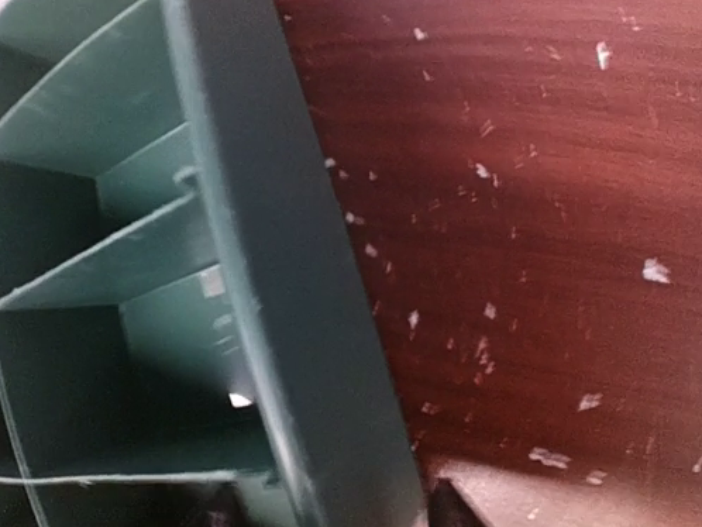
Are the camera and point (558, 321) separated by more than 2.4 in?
Yep.
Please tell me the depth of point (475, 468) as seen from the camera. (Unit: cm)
Roughly 14.1 cm.
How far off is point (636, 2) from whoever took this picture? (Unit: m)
Roughly 0.122 m.
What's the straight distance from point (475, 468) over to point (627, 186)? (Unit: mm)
Roughly 99 mm.
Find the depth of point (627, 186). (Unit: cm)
Roughly 12.6 cm.
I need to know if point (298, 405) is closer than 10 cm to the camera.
Yep.
